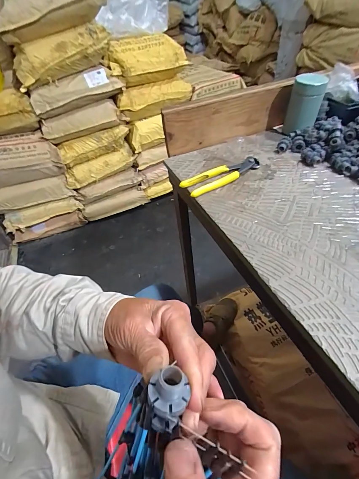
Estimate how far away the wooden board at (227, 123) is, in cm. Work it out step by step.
Edges: (164, 134), (288, 102)
Physical span across the view ~ 28.6 cm
Span in pixels = sqrt((288 - 164)**2 + (134 - 102)**2) = 128 px
Focal length ~ 250 px
Distance from the camera = focal length * physical span / span in pixels = 250 * 28.6 / 128 = 55.9 cm
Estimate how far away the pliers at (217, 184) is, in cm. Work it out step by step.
Edges: (183, 188), (256, 158)
Physical span across the view ~ 15.0 cm
Span in pixels = sqrt((256 - 183)**2 + (188 - 158)**2) = 79 px
Distance from the camera = focal length * physical span / span in pixels = 250 * 15.0 / 79 = 47.5 cm
